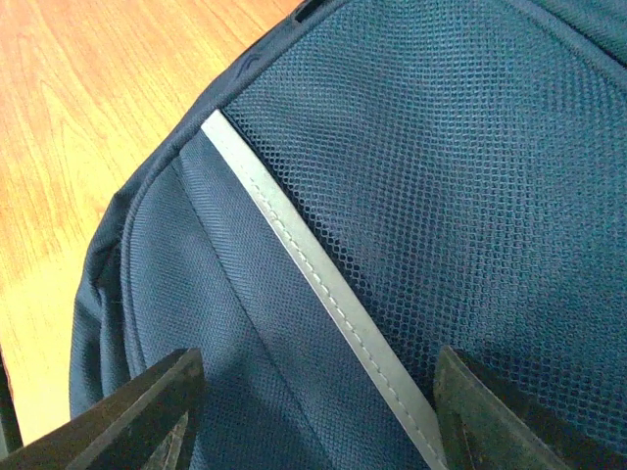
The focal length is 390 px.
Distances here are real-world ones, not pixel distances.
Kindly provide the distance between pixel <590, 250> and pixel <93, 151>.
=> 344 mm
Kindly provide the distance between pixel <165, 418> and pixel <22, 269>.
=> 316 mm
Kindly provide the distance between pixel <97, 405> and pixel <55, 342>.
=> 271 mm
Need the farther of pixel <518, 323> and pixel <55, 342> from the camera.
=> Pixel <55, 342>
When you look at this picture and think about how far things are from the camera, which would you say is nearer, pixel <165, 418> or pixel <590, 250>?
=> Pixel <165, 418>
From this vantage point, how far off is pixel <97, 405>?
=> 63 mm
